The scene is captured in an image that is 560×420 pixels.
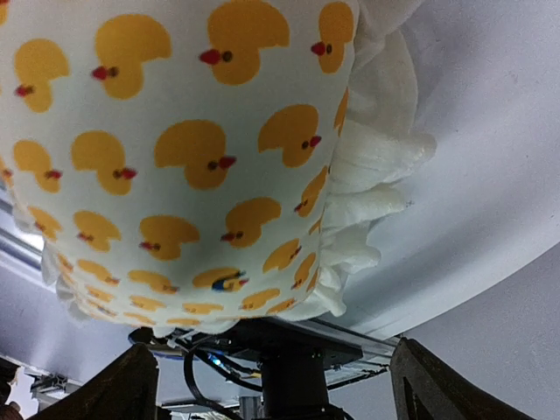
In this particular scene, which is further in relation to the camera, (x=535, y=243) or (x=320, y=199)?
(x=535, y=243)

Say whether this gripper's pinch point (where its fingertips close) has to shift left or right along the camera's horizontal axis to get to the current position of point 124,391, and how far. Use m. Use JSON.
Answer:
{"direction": "left", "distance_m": 0.044}

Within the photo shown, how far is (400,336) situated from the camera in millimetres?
350

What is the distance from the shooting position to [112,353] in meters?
0.290

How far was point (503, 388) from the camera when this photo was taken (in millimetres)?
240

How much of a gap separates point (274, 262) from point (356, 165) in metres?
0.044

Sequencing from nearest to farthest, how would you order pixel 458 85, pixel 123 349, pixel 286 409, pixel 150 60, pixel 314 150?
pixel 150 60, pixel 314 150, pixel 458 85, pixel 286 409, pixel 123 349

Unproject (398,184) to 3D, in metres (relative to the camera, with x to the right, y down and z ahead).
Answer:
(0.068, -0.015, 0.154)

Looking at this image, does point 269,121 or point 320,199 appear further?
point 320,199

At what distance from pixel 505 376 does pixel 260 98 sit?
399mm

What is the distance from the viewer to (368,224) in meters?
0.170

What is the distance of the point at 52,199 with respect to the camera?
67mm

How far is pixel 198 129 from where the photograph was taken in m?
0.060

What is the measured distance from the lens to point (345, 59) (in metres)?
0.066

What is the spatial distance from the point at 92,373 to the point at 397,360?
47.9cm

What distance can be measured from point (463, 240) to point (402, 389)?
16.1 cm

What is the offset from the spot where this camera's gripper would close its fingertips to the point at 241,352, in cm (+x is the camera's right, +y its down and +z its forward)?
(-3.0, 7.9, 16.2)

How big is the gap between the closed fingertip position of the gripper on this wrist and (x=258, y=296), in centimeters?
2.5

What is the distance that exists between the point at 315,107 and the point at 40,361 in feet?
1.853

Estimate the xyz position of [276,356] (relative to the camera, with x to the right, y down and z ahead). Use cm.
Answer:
(0.2, 13.3, 25.4)

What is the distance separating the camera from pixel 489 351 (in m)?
0.276

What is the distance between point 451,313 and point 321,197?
1.153ft

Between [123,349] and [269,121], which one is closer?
[269,121]

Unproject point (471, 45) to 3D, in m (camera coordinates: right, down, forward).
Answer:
(0.086, -0.072, 0.098)

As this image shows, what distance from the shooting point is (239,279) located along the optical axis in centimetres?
9.7

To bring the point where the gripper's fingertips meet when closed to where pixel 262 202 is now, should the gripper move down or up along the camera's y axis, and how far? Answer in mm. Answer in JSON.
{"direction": "up", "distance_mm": 53}

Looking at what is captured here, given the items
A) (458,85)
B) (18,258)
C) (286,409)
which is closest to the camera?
(458,85)
